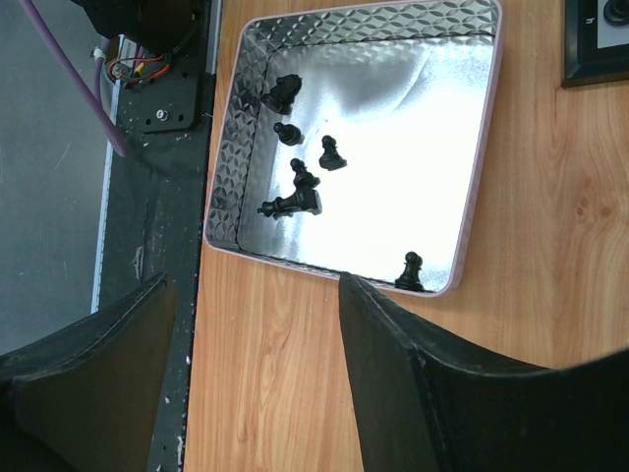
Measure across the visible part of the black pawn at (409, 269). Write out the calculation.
True size ≈ 2.5 cm
Opposite edges: (409, 252), (409, 290)
Apparent size = 290 − 252 = 38 px
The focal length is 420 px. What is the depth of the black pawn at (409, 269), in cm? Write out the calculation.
Depth = focal length × true size / apparent size = 420 × 2.5 / 38 = 27.6 cm
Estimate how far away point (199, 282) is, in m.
0.371
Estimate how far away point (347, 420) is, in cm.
29.8
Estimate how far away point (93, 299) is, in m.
0.430
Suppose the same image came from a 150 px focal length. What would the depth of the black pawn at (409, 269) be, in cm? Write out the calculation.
Depth = focal length × true size / apparent size = 150 × 2.5 / 38 = 9.9 cm
